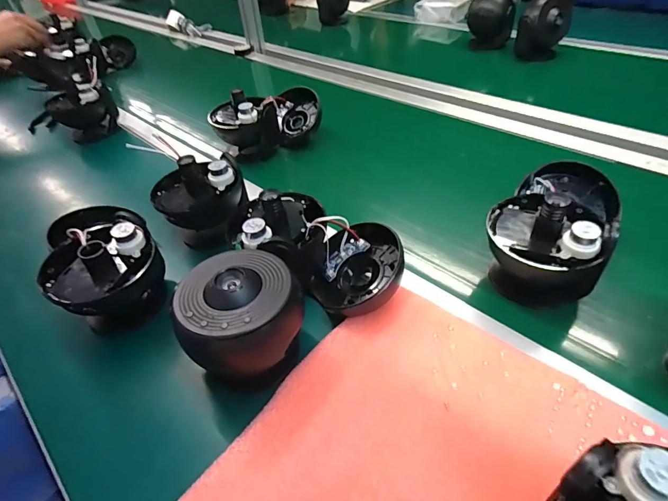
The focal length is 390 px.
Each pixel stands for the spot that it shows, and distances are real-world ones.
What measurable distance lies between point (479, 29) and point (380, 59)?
104.1 centimetres

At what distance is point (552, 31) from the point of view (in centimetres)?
91.9

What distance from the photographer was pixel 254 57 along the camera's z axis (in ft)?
3.74

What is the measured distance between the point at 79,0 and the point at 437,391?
2183mm

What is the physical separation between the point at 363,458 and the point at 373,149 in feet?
1.71

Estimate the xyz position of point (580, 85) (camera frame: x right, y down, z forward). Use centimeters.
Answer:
(64.6, -43.2, 102.9)

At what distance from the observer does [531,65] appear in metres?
0.96

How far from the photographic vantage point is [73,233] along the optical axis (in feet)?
1.49

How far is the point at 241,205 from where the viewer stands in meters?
0.54

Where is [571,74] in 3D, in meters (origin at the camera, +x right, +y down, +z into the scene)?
(0.606, -0.449, 1.002)

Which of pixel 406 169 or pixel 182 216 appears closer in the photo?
pixel 182 216

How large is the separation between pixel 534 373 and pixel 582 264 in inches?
4.63

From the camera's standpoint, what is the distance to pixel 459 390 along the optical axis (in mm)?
358

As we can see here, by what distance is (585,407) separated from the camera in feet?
1.10

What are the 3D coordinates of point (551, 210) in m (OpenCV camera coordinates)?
(0.217, -0.040, 0.392)

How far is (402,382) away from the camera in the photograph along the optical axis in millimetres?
371

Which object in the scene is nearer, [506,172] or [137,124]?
[506,172]

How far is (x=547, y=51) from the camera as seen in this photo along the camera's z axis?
951 millimetres

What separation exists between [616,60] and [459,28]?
1.406 feet

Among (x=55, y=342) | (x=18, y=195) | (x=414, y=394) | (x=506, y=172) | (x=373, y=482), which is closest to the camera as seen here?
(x=373, y=482)

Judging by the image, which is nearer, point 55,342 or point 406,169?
point 55,342

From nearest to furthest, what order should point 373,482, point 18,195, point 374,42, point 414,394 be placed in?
1. point 373,482
2. point 414,394
3. point 18,195
4. point 374,42

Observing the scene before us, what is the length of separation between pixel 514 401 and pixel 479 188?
378mm
